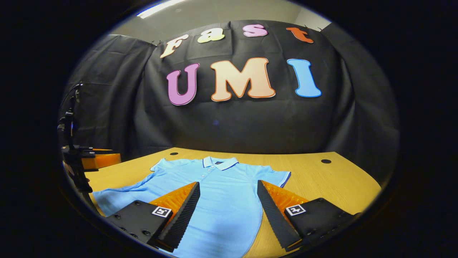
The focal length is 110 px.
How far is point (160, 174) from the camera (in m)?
0.360
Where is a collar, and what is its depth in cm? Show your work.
Position in the image: (209, 160)
Edge pixels: (202, 162), (235, 164)
Apparent size = √((235 − 202)² + (164 − 162)²) = 33 px
True size ≈ 15.0 cm
Depth = focal length × true size / apparent size = 110 × 15.0 / 33 = 50.0 cm
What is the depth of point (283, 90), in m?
0.548
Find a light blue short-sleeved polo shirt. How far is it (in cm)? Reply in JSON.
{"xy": [229, 217], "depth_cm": 18.8}
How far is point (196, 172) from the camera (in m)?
0.415
